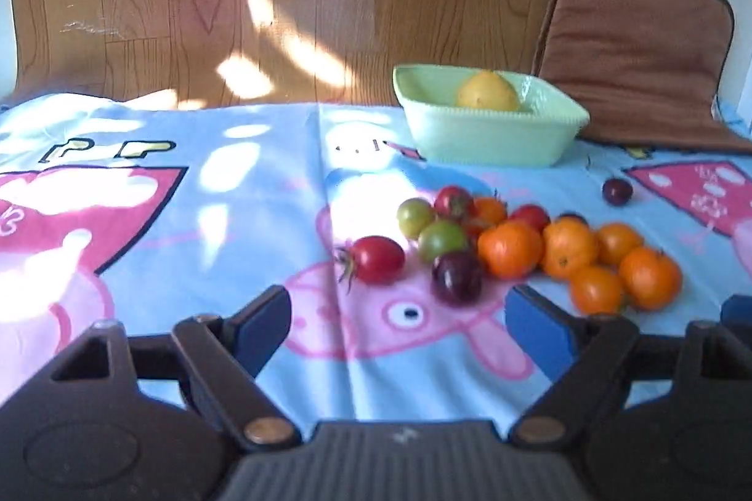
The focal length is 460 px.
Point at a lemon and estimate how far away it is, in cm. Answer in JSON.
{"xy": [487, 92], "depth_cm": 43.5}
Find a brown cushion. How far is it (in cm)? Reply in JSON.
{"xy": [634, 40], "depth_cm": 56.3}
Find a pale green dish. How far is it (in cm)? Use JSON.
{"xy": [532, 137], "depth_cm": 37.4}
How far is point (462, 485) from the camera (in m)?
0.047
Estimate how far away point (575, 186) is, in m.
0.373
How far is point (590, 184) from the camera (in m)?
0.379
